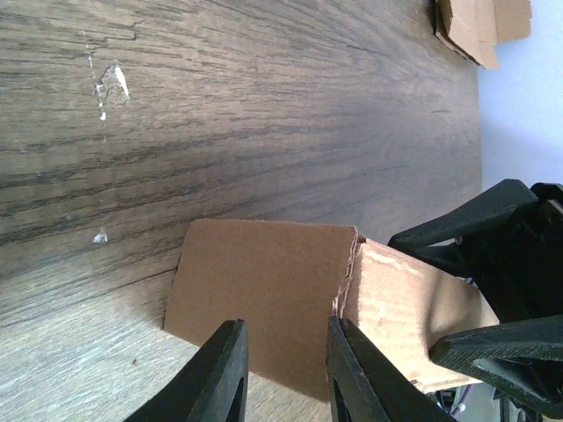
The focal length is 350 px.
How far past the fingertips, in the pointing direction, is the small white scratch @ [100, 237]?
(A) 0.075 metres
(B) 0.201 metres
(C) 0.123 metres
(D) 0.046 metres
(D)
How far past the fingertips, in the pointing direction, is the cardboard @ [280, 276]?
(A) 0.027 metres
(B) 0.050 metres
(A)
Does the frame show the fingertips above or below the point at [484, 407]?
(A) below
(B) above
(B)
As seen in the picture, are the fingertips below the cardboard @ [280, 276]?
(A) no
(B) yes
(B)
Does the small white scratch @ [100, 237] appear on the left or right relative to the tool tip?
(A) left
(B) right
(A)
